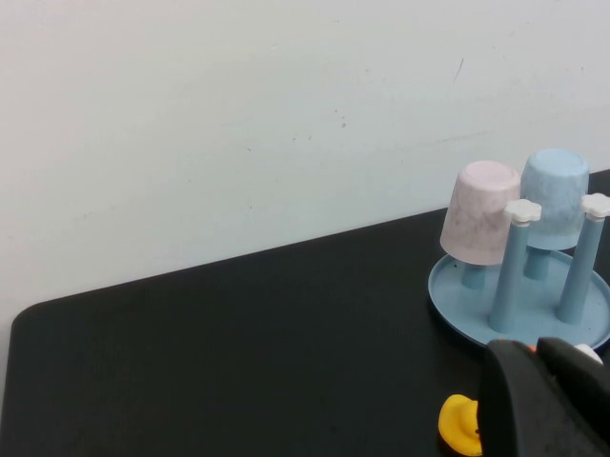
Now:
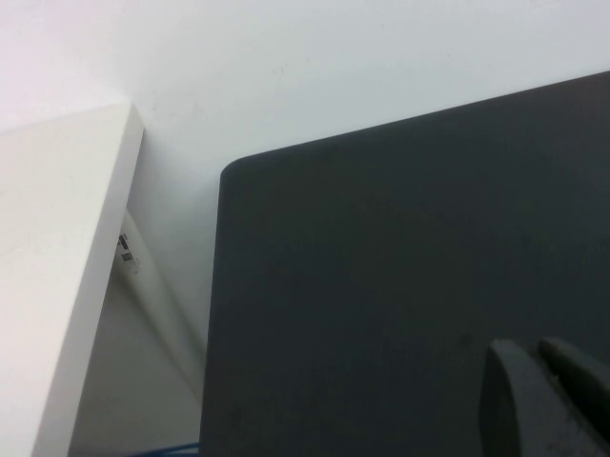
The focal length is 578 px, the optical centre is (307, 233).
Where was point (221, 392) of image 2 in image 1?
out of view
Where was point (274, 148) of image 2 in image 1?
[74, 291]
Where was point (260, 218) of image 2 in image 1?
[54, 380]
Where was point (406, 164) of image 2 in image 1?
[213, 314]
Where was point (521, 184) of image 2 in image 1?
[318, 338]
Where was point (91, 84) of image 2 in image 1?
out of view
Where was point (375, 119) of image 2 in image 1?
[183, 262]
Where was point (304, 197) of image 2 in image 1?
[105, 353]
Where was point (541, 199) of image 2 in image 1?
[335, 355]
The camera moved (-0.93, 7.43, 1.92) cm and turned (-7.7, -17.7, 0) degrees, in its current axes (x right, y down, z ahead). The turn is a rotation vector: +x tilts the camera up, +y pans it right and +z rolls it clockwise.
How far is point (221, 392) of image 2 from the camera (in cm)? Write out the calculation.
Match in image 1: out of view, so can't triangulate
Estimated depth ≈ 41.9 cm
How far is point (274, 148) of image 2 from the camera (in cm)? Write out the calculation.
Match in image 1: (74, 291)
Lens distortion: small
Corrected for the turn = (74, 291) rotated by (7.7, 17.7, 0) degrees = (265, 211)
Parallax in y = 211 − 148 = 63 px
Pixels from centre = 211 − 233 = -22 px
Depth = (focal length × move down − pixels from centre × move ahead) ÷ parallax = (578 × 7.43 − (-22) × 1.92) ÷ 63 = (4294.54 − (-42.24)) ÷ 63 = 4336.78 ÷ 63 = 68.8 cm
